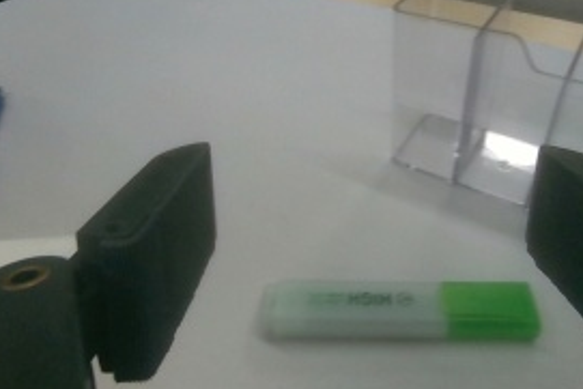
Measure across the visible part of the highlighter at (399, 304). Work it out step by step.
Physical size ≈ 2.3 cm
Endpoints: (399, 339), (400, 283)
Size in the image = sqrt((400 - 399)^2 + (339 - 283)^2) = 56 px
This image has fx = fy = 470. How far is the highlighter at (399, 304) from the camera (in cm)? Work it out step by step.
Depth = focal length * physical size / size in the image = 470 * 2.3 / 56 = 19.3 cm
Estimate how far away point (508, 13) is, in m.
0.249
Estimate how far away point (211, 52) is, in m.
0.414
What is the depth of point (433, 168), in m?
0.278
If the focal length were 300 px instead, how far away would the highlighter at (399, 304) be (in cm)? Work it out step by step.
Depth = focal length * physical size / size in the image = 300 * 2.3 / 56 = 12.3 cm
